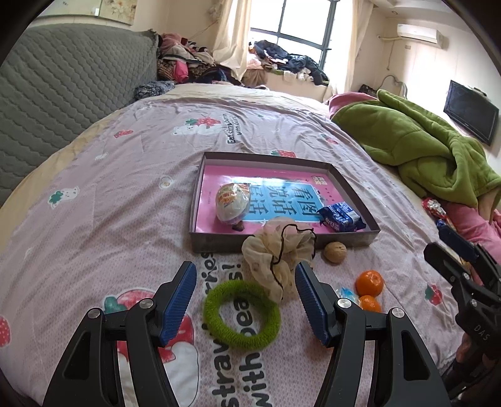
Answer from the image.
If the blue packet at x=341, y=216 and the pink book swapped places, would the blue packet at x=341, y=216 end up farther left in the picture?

Yes.

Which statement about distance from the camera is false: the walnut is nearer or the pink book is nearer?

The pink book is nearer.

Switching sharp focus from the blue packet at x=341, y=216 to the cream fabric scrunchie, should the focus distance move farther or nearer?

Nearer.

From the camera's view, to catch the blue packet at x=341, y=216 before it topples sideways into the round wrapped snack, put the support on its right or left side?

Left.

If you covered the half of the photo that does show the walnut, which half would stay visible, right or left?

Left.

